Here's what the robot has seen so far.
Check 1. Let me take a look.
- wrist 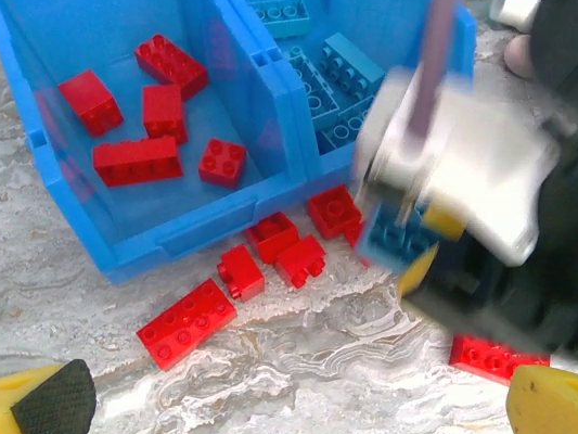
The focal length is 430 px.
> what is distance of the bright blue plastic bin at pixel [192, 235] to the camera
294 millimeters
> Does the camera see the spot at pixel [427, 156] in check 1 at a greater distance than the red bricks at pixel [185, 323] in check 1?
nope
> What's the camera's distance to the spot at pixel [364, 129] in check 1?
163 millimeters
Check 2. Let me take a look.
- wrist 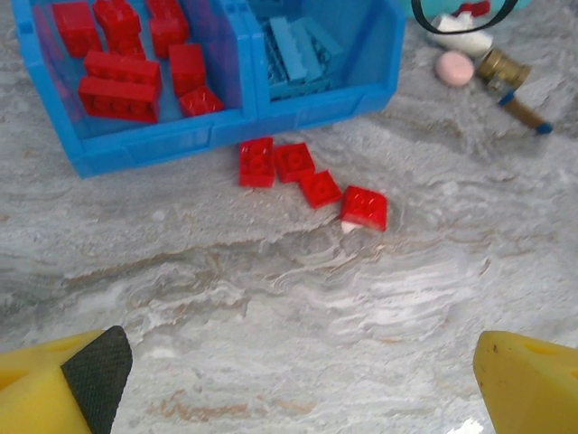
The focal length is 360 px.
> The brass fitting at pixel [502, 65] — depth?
455 millimeters
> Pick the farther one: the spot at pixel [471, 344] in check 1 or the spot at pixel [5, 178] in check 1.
the spot at pixel [5, 178] in check 1
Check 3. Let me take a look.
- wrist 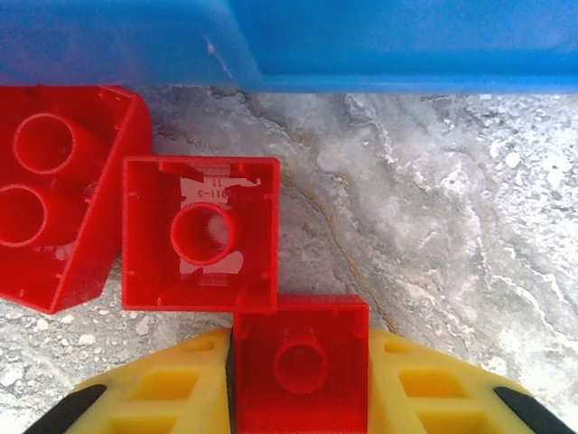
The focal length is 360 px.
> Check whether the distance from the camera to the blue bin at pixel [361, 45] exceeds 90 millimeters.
nope
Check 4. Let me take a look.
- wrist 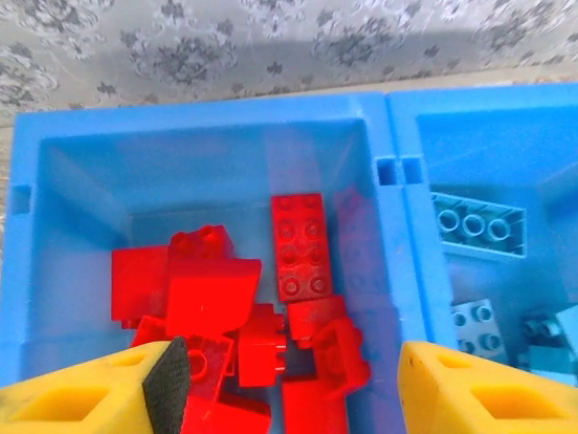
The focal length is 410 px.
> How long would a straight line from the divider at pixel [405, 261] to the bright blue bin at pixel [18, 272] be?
142 millimeters
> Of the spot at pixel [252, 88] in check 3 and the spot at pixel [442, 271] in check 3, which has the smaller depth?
the spot at pixel [252, 88] in check 3
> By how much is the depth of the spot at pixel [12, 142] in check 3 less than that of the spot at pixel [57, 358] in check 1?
223 millimeters
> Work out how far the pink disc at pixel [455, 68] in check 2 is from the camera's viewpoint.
451 millimeters
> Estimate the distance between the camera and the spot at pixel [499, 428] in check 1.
293 millimeters
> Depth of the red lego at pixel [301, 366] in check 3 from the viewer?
84 millimeters
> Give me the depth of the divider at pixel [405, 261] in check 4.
155 millimeters
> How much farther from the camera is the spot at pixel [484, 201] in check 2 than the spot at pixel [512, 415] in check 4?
327 millimeters
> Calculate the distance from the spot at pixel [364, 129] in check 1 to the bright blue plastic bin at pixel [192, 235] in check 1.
169 millimeters
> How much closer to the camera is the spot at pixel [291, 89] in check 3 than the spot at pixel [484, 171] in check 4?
177 millimeters
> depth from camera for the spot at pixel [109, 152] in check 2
274 millimeters
